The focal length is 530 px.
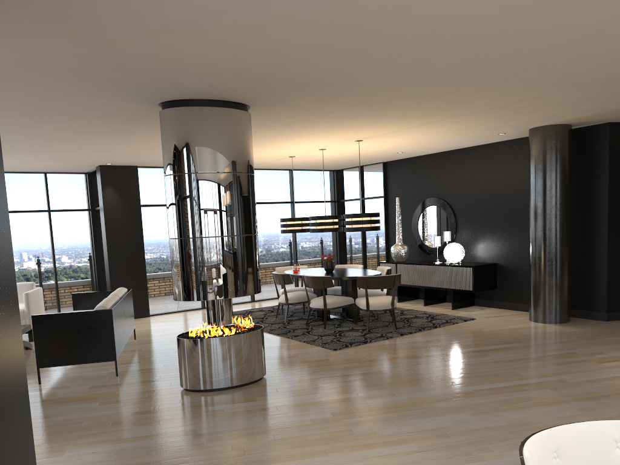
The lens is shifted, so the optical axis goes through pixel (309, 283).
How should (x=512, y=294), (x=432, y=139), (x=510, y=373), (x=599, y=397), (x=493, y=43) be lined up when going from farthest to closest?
(x=512, y=294) → (x=432, y=139) → (x=510, y=373) → (x=599, y=397) → (x=493, y=43)

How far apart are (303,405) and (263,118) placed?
315 cm

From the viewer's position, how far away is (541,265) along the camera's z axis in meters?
7.50

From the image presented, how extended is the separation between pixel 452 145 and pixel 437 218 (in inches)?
57.2

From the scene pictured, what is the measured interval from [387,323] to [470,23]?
5.23m

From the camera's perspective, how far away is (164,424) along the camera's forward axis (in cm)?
436

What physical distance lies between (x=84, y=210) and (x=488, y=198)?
7.41 metres

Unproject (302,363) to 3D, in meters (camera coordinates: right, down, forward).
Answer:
(-0.09, 0.90, 6.04)

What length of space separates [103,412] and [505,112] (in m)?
5.35

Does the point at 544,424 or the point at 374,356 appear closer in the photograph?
the point at 544,424

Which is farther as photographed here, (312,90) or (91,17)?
(312,90)

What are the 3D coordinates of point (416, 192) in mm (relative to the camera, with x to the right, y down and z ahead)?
(2041, -1736, 10209)

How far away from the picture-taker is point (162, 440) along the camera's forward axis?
158 inches

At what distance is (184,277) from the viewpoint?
16.5 feet

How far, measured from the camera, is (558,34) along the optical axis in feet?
11.7

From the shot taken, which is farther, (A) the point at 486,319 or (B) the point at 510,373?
(A) the point at 486,319

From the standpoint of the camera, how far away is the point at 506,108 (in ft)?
19.5

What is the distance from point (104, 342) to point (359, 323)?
3.79 metres

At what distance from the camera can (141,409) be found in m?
4.74

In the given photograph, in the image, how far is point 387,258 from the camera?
11.0 meters

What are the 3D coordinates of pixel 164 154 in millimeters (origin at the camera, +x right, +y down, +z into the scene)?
(-1354, -1205, 4969)

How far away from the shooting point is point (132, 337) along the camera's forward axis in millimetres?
8003

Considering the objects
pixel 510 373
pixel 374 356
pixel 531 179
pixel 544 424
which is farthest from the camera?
pixel 531 179
